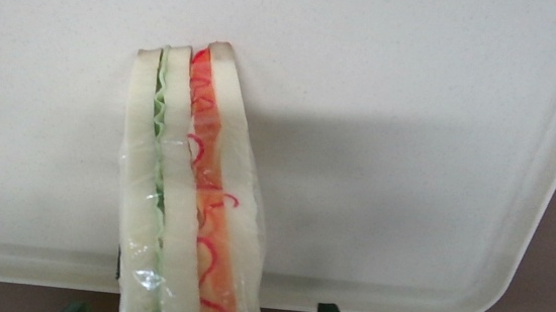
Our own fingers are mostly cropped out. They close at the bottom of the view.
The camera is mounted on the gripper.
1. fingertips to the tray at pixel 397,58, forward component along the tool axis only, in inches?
approx. 2 in
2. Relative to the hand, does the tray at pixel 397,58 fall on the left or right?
right
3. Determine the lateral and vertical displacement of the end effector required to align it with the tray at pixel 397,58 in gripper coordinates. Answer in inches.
right: 4 in / up: 4 in
